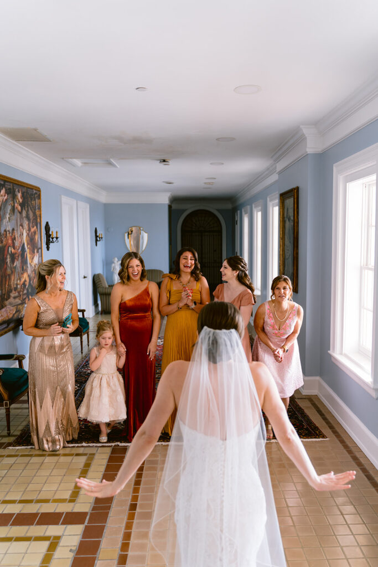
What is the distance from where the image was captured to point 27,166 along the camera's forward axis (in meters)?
6.29

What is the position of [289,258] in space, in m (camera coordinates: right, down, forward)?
(1.26, -0.32, 5.74)

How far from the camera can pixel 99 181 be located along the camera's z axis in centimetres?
986

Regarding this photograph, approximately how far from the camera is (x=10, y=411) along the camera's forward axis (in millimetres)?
4789

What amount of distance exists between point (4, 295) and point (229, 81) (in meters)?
3.51

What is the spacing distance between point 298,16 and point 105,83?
1.59 m

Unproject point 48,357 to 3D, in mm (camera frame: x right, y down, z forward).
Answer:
(-1192, 631, 3857)

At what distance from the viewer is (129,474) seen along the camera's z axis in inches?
73.2

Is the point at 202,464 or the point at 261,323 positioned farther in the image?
the point at 261,323

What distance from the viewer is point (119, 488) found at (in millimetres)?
1891

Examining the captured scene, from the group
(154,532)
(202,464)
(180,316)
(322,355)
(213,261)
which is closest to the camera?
(202,464)

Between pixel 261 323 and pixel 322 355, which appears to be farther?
pixel 322 355

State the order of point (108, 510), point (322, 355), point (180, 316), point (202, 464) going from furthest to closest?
point (322, 355) → point (180, 316) → point (108, 510) → point (202, 464)

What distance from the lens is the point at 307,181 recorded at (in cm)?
500

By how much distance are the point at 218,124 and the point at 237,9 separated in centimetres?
245

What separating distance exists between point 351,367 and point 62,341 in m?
2.58

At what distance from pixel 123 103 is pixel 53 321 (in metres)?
2.00

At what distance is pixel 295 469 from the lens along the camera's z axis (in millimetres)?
3561

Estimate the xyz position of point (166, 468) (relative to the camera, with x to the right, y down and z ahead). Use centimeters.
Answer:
(-10, 82, 201)

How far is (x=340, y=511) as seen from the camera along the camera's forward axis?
299cm

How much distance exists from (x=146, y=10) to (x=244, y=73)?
1.13 m

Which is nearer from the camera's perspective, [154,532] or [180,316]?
[154,532]

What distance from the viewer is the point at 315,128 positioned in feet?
15.9
